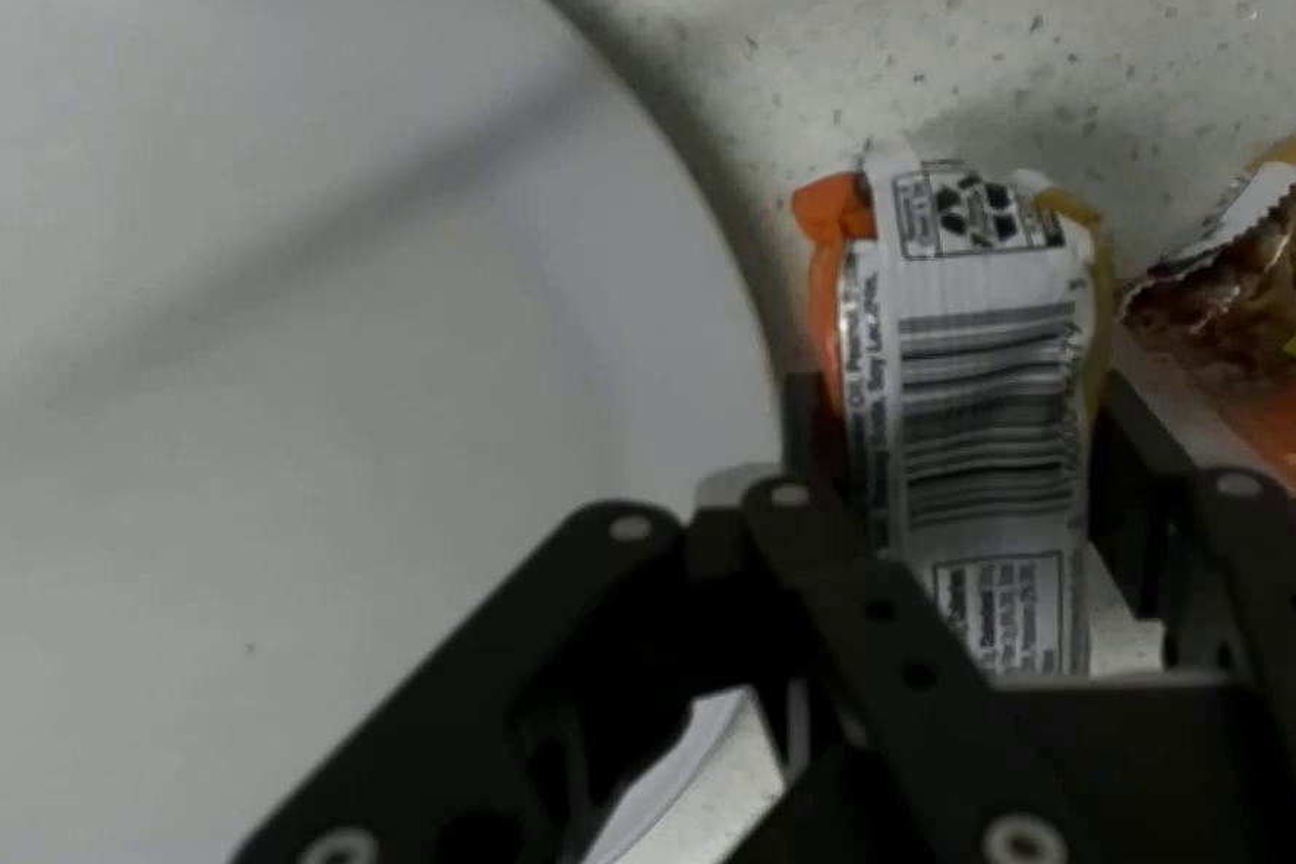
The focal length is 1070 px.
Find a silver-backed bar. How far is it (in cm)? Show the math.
Position in the image: (983, 366)
Edges: (842, 405), (1090, 421)
Size in pixels = √((1090 − 842)² + (421 − 405)²) = 249 px
True size ≈ 3.5 cm
Distance from the camera = focal length × true size ÷ size in pixels = 1070 × 3.5 ÷ 249 = 15.0 cm
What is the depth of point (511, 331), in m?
0.206
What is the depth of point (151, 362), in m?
0.202
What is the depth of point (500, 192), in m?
0.193
